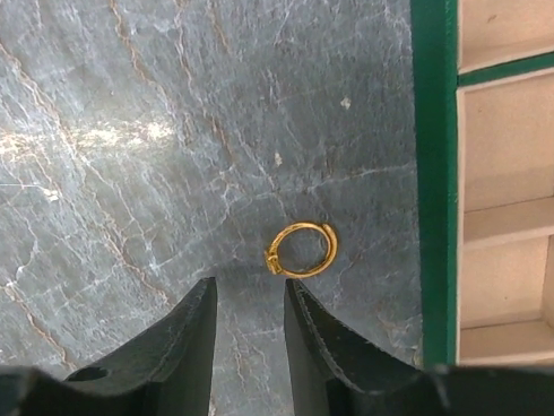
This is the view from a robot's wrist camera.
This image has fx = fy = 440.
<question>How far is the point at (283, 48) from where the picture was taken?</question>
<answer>0.126 m</answer>
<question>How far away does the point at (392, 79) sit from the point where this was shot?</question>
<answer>0.132 m</answer>
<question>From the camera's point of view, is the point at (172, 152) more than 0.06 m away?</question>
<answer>Yep</answer>
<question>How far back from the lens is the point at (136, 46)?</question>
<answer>0.123 m</answer>
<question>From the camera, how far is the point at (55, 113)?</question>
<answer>0.129 m</answer>
